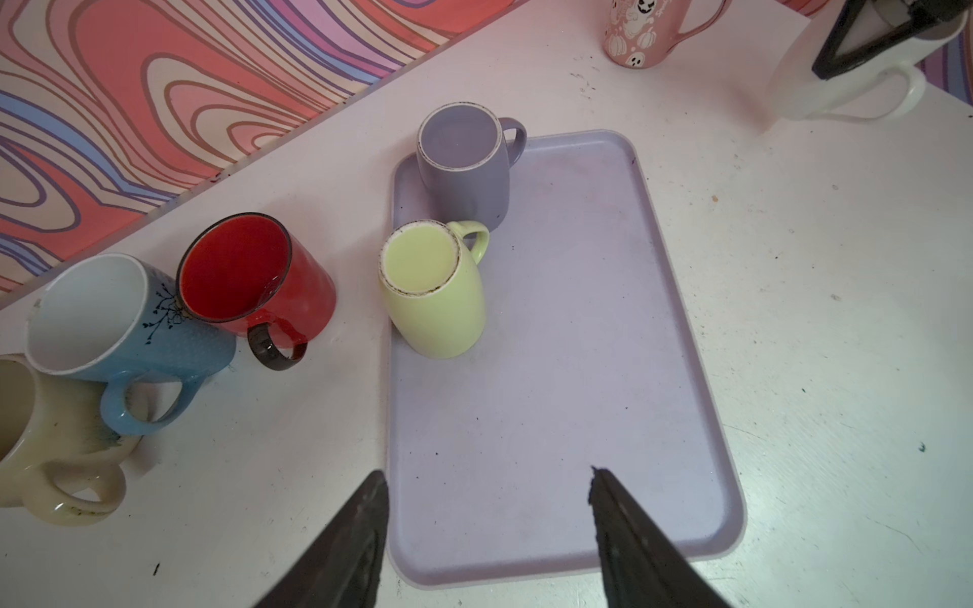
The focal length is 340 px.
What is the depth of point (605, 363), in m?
0.30
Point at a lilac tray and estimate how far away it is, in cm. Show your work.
Pixel: (579, 387)
Edge pixels: (390, 372), (693, 339)
Size in pixels = sqrt((693 - 390)^2 + (372 - 339)^2) = 305 px
Real size ≈ 27.2 cm
Distance from the camera = focal length * real size / size in pixels = 340 * 27.2 / 305 = 30.3 cm
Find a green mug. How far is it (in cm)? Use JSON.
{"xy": [427, 264], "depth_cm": 23.2}
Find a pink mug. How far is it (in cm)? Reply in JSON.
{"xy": [643, 34], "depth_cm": 39.6}
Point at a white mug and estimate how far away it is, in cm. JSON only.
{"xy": [802, 96], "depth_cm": 31.3}
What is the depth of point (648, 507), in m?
0.26
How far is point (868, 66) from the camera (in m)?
0.27
